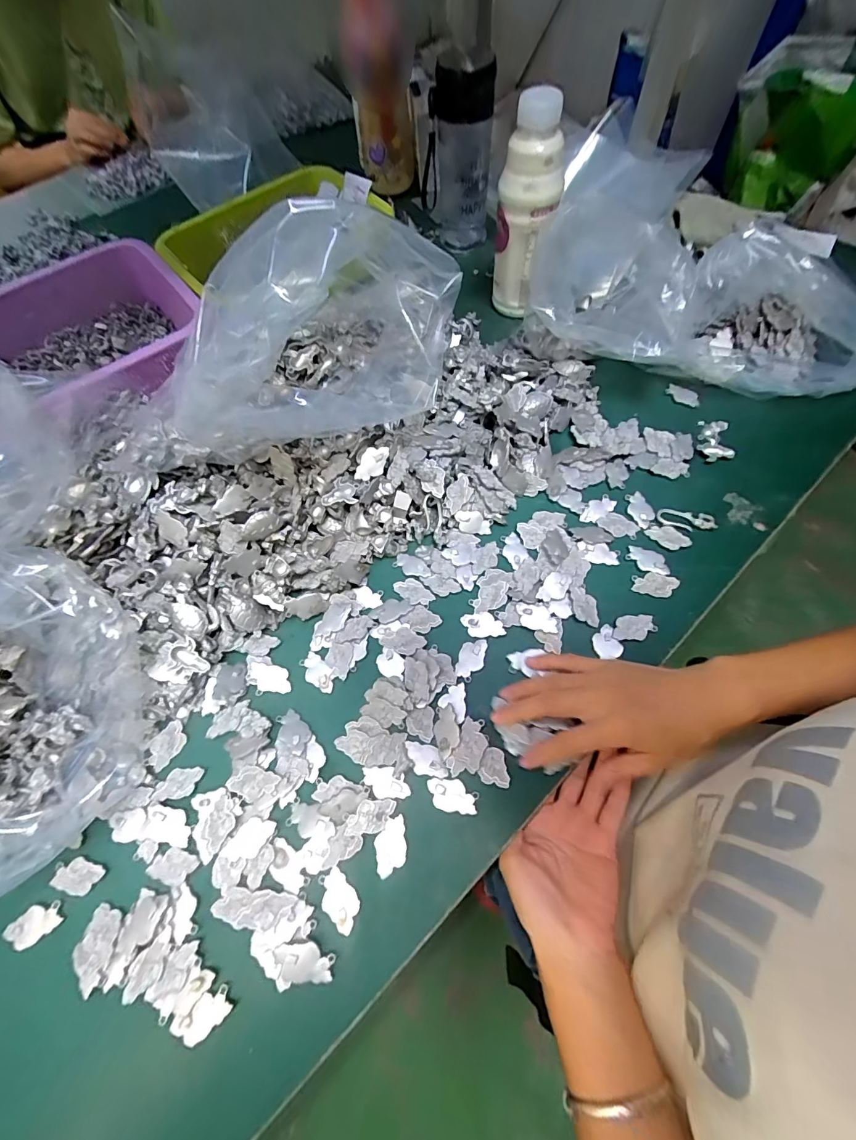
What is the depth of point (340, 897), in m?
0.300
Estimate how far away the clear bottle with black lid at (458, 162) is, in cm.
56.5
